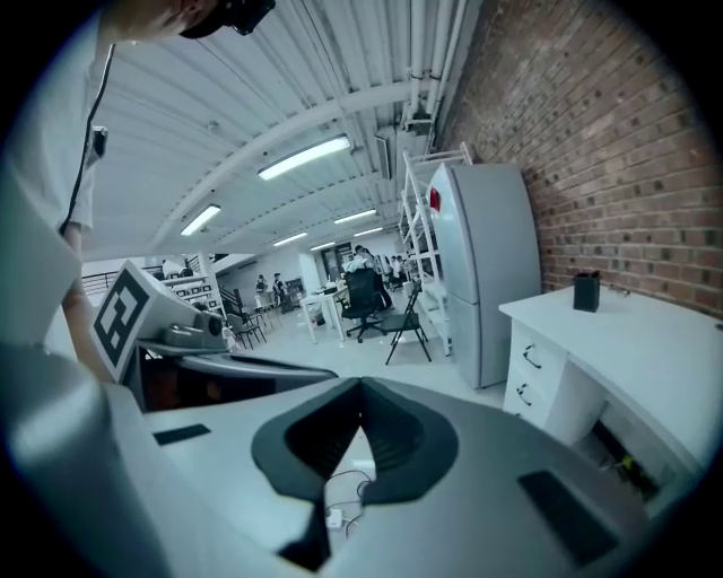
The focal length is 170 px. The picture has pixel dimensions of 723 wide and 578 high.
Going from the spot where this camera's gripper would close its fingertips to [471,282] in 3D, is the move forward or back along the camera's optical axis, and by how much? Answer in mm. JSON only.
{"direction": "forward", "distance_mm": 766}

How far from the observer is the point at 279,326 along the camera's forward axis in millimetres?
3993

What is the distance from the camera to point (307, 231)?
4.165 m

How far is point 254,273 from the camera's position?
411.3 cm

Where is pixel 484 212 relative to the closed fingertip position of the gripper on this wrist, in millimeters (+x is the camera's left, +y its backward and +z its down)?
(-693, -691, -500)

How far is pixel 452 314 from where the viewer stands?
131.1 centimetres

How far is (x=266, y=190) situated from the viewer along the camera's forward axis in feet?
8.403

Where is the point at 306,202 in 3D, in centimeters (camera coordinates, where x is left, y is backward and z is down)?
(121.3, -334.3, -192.4)

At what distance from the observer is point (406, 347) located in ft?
6.272

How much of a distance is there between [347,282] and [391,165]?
6.859 feet

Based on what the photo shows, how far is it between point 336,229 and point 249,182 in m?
2.277

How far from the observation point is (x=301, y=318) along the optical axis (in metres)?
4.029

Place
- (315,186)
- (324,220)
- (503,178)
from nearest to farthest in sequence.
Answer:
(503,178), (315,186), (324,220)

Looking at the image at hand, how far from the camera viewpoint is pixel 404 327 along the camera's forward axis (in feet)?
5.004

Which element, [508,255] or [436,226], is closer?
[508,255]

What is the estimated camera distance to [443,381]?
121.1 cm

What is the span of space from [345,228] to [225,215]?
8.952 ft

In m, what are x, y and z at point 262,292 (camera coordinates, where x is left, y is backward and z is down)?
(2.561, -3.994, 0.035)

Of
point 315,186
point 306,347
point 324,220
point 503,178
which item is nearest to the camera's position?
point 503,178

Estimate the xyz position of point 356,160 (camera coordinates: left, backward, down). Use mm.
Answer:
(110, -2464, -2208)

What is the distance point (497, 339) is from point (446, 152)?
165.4 cm

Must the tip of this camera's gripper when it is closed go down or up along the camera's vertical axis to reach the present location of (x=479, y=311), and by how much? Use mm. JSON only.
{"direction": "down", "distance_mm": 62}

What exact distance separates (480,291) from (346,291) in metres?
2.120

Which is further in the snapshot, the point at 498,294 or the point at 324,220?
the point at 324,220

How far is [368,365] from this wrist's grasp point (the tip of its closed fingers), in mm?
1785

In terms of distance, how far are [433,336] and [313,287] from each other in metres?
3.020

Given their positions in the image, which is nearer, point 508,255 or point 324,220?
point 508,255
